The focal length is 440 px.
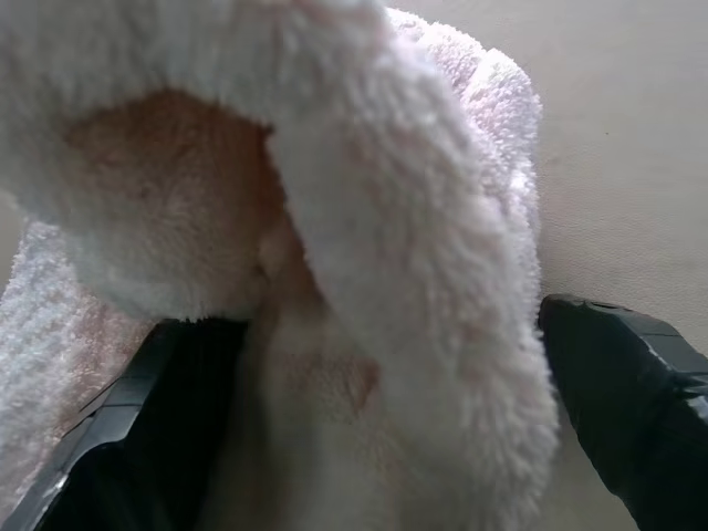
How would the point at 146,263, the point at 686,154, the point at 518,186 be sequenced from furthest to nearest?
the point at 686,154 > the point at 518,186 > the point at 146,263

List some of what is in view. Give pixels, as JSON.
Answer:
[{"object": "roll", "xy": [365, 222]}]

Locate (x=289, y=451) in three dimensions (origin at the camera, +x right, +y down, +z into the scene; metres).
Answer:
(-0.010, 0.031, 0.073)

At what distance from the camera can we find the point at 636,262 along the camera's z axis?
0.100 m

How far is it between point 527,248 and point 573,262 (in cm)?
3.7

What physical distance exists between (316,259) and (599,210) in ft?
0.275

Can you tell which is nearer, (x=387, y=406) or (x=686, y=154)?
(x=387, y=406)

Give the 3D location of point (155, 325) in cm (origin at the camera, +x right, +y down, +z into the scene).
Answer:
(-3.3, 1.0, 7.5)

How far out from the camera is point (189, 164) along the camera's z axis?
0.055 metres

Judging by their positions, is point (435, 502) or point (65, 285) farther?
point (65, 285)

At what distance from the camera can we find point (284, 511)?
0.235 feet

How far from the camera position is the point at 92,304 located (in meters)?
0.085

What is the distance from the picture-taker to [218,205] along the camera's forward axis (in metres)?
0.058

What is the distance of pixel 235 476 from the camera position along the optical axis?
77 millimetres

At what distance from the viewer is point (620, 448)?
6.9cm

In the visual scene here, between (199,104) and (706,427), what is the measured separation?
0.074 metres

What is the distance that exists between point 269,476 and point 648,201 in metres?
0.105

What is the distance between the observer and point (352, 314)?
58 mm
